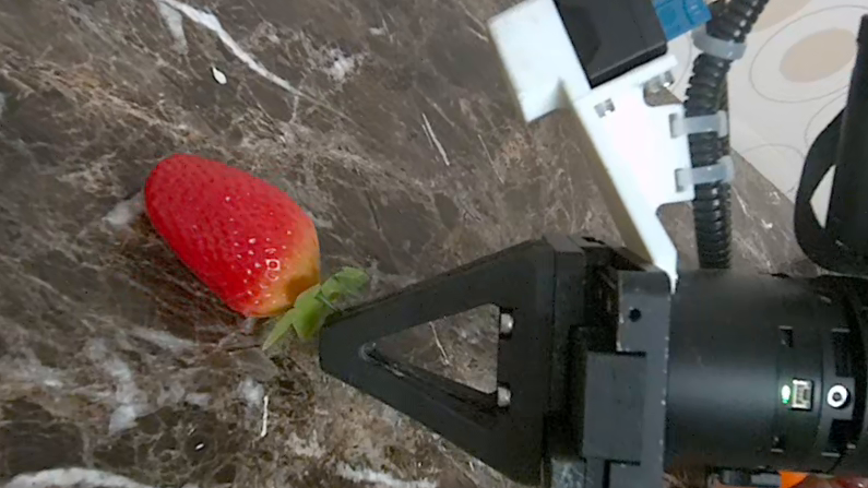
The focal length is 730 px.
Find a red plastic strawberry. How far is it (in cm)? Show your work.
Position in the image: (238, 230)
Edges: (203, 282), (290, 197)
Apparent size = sqrt((290 - 203)^2 + (282 - 197)^2) = 122 px
Real size: about 3.7 cm
Depth = focal length * real size / apparent size = 730 * 3.7 / 122 = 22.1 cm
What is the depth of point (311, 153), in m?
0.295
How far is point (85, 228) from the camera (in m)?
0.219
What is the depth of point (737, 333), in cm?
20.7
